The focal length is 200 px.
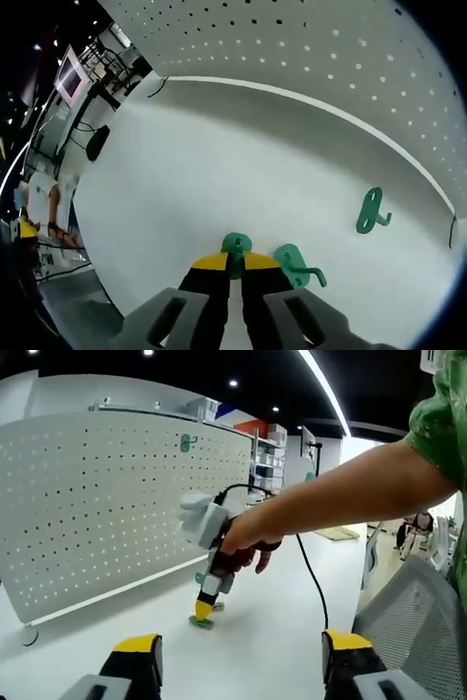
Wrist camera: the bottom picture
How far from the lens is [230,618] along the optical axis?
32.1 centimetres

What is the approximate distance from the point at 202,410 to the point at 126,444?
2.844m

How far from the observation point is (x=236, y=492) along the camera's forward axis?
2.021ft

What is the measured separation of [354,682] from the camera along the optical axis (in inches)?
1.77

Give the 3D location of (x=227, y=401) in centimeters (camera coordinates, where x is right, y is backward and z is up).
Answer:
(-15.8, -365.1, 270.6)

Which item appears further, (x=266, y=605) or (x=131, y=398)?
(x=131, y=398)

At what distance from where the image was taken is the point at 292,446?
5054 millimetres

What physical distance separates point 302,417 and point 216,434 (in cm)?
522.7

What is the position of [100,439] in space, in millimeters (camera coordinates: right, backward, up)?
(-241, -268, 162)

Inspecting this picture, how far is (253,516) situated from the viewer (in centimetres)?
25.3

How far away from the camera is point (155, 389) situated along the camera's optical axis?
237.4 centimetres

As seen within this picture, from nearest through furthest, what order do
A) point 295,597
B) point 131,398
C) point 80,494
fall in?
1. point 80,494
2. point 295,597
3. point 131,398

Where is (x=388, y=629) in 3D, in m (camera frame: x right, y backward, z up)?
(0.256, -0.209, -0.164)

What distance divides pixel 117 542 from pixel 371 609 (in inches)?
20.80

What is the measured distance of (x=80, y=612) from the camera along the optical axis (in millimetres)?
267

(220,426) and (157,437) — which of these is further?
(220,426)

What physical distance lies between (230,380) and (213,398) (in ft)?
1.735

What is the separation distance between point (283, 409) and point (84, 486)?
16.752 feet

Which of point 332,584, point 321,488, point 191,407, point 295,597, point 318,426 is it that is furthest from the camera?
point 318,426

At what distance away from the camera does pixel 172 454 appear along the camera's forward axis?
40.3 cm

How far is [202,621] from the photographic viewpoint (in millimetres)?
298

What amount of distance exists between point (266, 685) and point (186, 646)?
0.134 m
